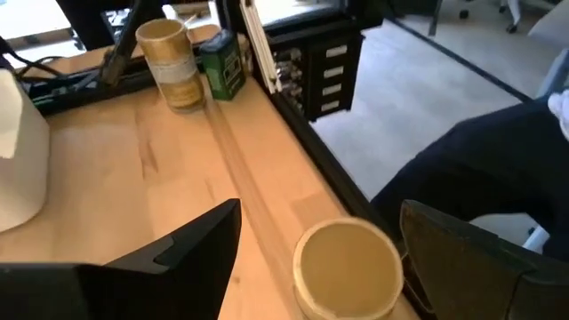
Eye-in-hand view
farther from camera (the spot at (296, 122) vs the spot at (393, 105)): The spot at (393, 105).
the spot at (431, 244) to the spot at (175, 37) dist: 35.9 centimeters.
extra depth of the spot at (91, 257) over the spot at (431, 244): 18.9 centimeters.
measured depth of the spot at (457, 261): 7.4 centimeters.
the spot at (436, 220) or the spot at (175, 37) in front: The spot at (436, 220).
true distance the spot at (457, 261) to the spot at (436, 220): 1.4 centimeters.
